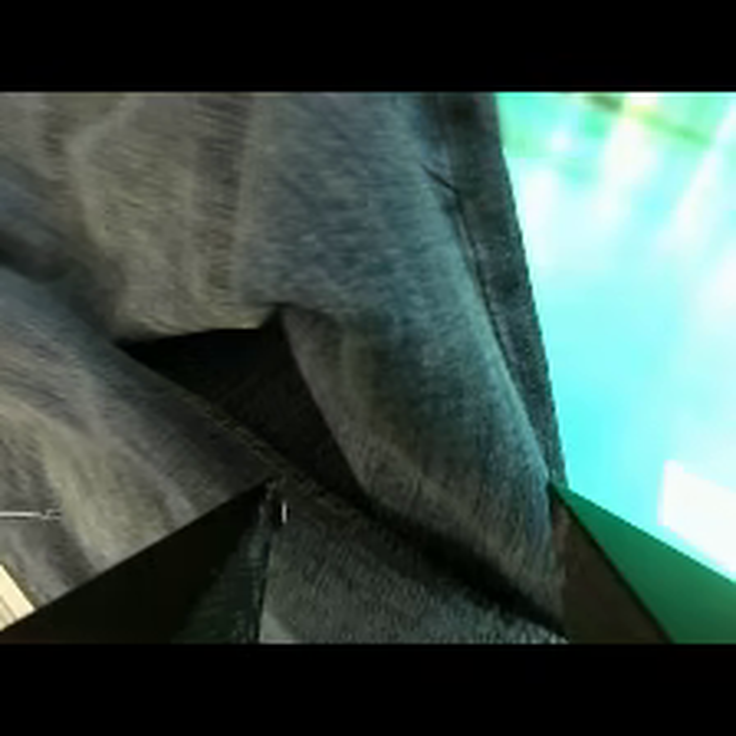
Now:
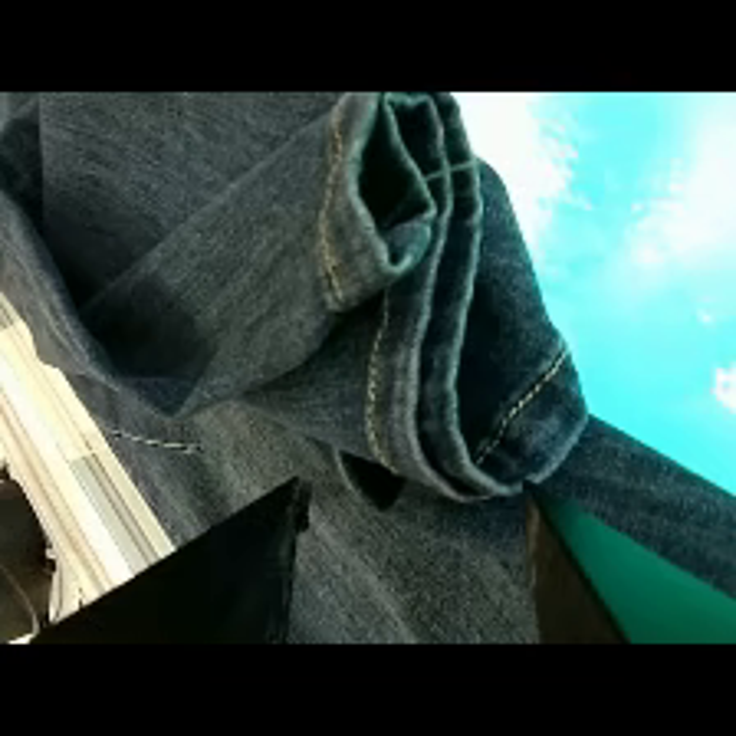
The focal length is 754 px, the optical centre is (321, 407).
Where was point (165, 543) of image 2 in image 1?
[27, 608]
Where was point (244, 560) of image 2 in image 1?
on the gripper
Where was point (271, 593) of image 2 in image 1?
on the gripper
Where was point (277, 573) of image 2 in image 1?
on the gripper
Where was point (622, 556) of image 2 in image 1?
on the gripper
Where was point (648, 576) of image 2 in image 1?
on the gripper
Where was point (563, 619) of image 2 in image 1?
on the gripper
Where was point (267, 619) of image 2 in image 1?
on the gripper
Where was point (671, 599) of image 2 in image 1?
on the gripper
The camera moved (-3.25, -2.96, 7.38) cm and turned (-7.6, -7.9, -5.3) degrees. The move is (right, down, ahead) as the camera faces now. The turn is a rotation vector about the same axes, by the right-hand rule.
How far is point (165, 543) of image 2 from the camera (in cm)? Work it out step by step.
Match in image 1: (27, 608)
Lens distortion: small
With the camera's turn undone = (27, 608) rotated by (7.6, 7.9, 5.3) degrees = (135, 476)
Parallax in y = 476 - 543 = -67 px
Pixels from centre = 476 - 407 = 69 px
Depth = (focal length × move down - pixels from centre × move ahead) / parallax = (754 × (-2.96) - 69 × 7.38) / (-67) = (-2231.84 - 509.22) / (-67) = -2741.06 / (-67) = 40.9 cm
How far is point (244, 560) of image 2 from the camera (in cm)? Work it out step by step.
Match in image 1: it moves with the camera, so can't triangulate
Estimated depth ≈ 12.3 cm
